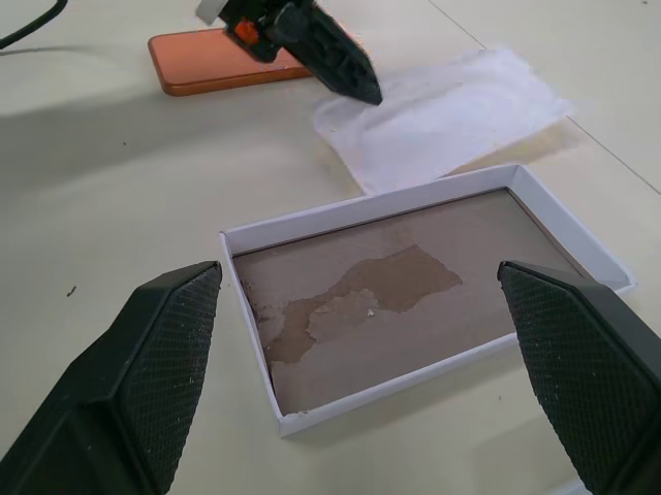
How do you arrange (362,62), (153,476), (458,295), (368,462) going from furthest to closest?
(362,62) > (458,295) > (368,462) > (153,476)

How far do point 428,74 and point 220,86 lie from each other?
0.557 ft

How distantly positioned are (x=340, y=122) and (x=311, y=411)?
0.201 m

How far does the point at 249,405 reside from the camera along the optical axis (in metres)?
0.164

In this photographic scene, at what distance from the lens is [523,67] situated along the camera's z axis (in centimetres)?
35.8

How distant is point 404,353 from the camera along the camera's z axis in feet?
0.601

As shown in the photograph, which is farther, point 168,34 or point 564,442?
point 168,34

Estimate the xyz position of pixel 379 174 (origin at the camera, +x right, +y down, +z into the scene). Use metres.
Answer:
(0.034, -0.046, 0.257)

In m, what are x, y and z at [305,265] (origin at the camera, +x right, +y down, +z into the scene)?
(-0.010, 0.009, 0.211)

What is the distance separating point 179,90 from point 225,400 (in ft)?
0.747

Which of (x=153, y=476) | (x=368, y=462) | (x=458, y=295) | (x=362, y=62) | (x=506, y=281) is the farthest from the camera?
(x=362, y=62)

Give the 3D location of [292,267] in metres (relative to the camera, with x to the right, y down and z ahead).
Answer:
(-0.017, 0.010, 0.210)

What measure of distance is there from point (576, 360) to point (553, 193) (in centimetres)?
21.7

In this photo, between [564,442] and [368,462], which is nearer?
[564,442]

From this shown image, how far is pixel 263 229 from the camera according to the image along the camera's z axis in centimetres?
21.3

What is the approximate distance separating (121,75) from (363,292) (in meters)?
0.263

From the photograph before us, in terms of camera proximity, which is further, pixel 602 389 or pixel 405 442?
pixel 405 442

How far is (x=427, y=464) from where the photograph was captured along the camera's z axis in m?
0.153

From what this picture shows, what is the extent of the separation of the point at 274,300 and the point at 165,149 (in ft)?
0.444

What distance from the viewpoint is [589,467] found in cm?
6.9

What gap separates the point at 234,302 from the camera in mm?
195

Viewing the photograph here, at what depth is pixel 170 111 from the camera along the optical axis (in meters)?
0.288

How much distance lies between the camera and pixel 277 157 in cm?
26.2
